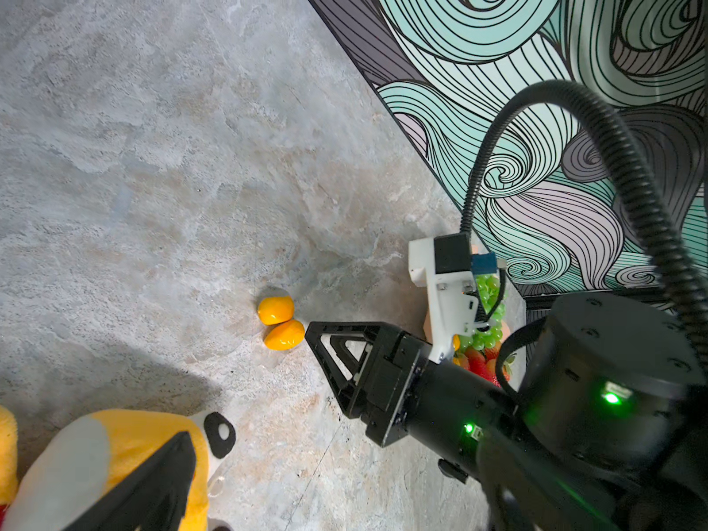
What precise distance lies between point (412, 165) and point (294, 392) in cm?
40.1

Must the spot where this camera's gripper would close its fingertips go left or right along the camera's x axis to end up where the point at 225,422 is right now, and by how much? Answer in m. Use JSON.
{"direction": "left", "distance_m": 0.086}

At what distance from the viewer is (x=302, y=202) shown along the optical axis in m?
0.335

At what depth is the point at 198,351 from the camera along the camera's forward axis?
0.233m

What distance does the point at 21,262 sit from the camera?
0.168 metres

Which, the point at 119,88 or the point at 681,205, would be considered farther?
the point at 681,205

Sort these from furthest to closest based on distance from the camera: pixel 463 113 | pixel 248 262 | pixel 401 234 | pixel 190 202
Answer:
pixel 463 113, pixel 401 234, pixel 248 262, pixel 190 202

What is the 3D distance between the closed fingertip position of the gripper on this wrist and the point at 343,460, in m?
0.274

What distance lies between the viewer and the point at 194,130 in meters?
0.258

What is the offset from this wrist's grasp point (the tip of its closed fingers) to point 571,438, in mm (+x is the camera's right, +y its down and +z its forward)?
(99, 16, 39)

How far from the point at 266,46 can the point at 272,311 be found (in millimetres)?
276

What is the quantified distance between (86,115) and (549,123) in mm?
609

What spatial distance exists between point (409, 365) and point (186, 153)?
0.787 feet

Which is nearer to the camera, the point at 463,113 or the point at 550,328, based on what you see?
the point at 550,328

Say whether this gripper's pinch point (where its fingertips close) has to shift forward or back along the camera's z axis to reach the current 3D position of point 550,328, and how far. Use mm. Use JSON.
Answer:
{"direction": "forward", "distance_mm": 54}

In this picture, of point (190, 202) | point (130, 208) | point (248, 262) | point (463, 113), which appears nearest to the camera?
point (130, 208)

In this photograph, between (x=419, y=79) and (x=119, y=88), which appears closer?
(x=119, y=88)

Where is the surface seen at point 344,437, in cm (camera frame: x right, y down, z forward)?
(-1.2, 18.1, 32.9)

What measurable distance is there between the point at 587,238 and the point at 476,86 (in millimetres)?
438

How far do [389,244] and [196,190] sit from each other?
0.889 feet

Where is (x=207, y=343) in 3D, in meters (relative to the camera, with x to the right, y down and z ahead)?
(-0.122, 0.061, 0.239)

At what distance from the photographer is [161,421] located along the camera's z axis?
16.9 centimetres

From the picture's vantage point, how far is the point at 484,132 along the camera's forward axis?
1.803ft

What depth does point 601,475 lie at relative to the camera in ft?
0.419

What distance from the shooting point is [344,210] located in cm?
38.6

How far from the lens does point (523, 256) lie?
2.624ft

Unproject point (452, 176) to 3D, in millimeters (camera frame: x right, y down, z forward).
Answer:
(203, -172, 637)
